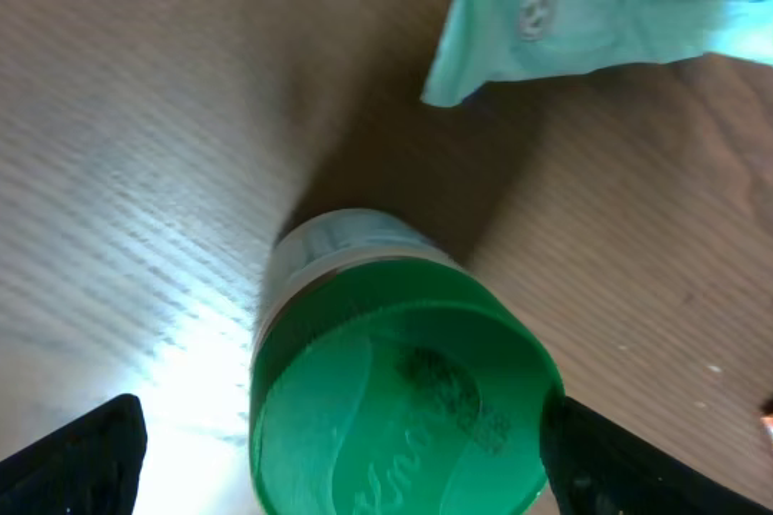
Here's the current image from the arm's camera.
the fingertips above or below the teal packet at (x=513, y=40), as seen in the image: below
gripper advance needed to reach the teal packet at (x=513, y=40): 7 cm
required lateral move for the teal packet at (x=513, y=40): right
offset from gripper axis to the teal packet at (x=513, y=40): 5 cm right and 7 cm up
